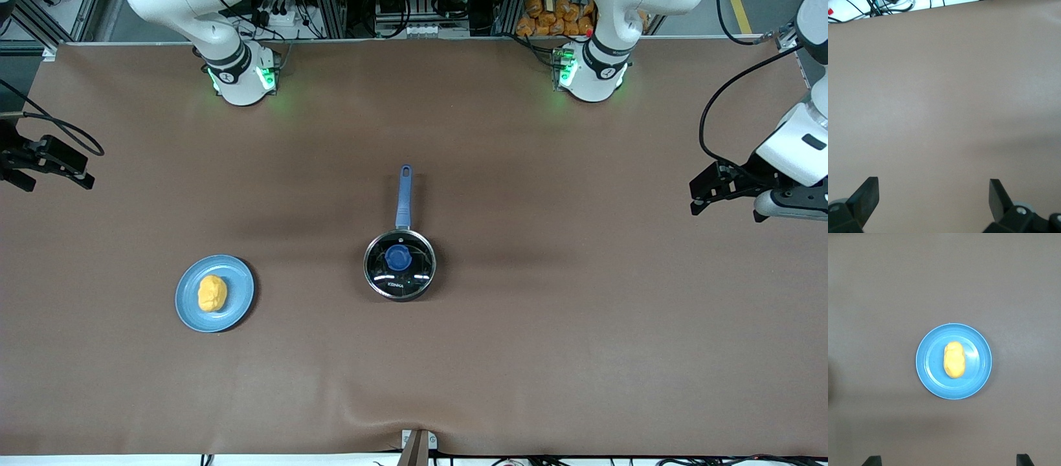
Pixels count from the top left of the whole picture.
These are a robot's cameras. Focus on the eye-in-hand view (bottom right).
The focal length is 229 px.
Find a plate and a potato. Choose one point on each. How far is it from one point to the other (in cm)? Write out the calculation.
Plate: pixel (978, 373), depth ~ 60.1 cm
Potato: pixel (953, 359), depth ~ 55.8 cm
Offset across the image ~ 7.2 cm
Depth offset = 60.1 - 55.8 = 4.3 cm
Distance = sqrt(offset across the image**2 + depth offset**2) = sqrt(7.2**2 + 4.3**2) = 8.4 cm
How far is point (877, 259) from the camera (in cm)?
60.7
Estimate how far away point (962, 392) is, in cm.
60.2
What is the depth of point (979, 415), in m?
0.619
